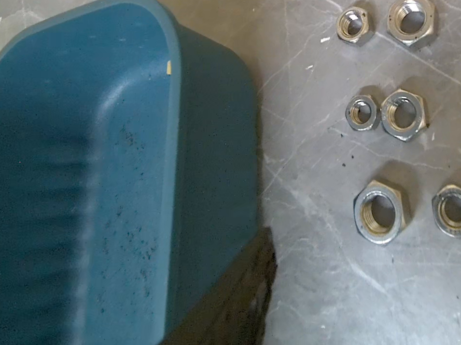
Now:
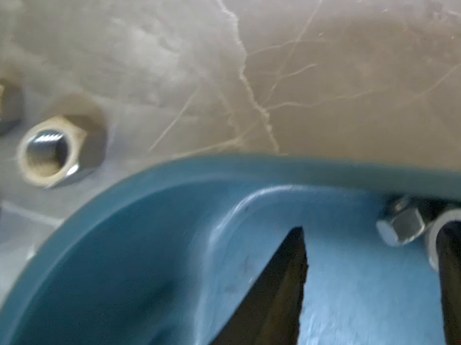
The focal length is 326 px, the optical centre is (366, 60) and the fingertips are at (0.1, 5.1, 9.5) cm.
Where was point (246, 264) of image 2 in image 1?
[122, 129]
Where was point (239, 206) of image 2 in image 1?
[114, 96]
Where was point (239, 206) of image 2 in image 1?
[113, 96]
